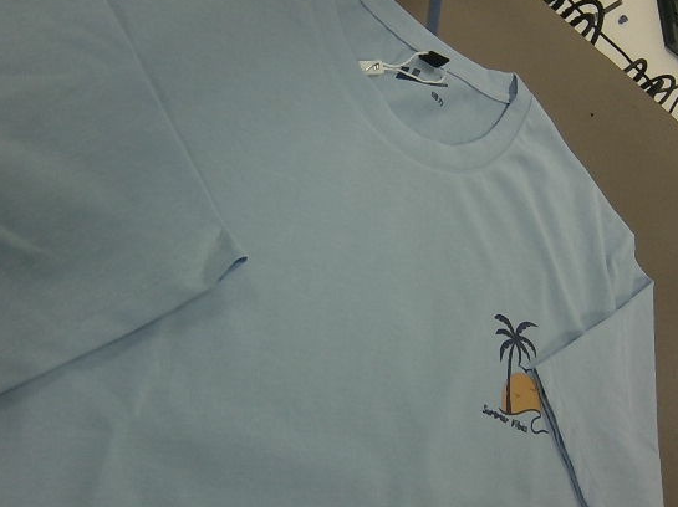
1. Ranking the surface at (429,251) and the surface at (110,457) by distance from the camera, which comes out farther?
the surface at (429,251)
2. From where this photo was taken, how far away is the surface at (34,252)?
207 millimetres
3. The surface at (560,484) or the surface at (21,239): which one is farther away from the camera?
the surface at (560,484)
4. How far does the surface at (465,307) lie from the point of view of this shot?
341 millimetres
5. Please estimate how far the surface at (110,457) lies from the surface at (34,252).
79 millimetres
